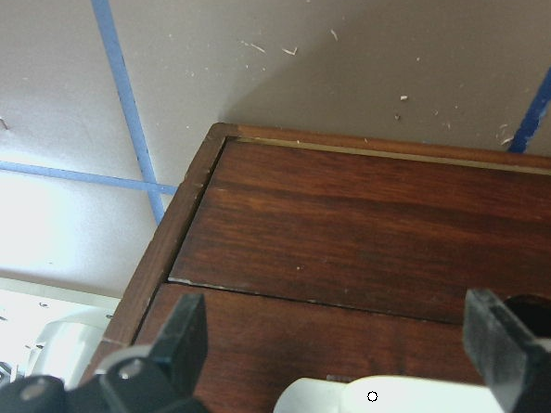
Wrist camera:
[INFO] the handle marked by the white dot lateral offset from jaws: right 1.4 centimeters
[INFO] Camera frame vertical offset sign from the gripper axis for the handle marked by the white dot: down
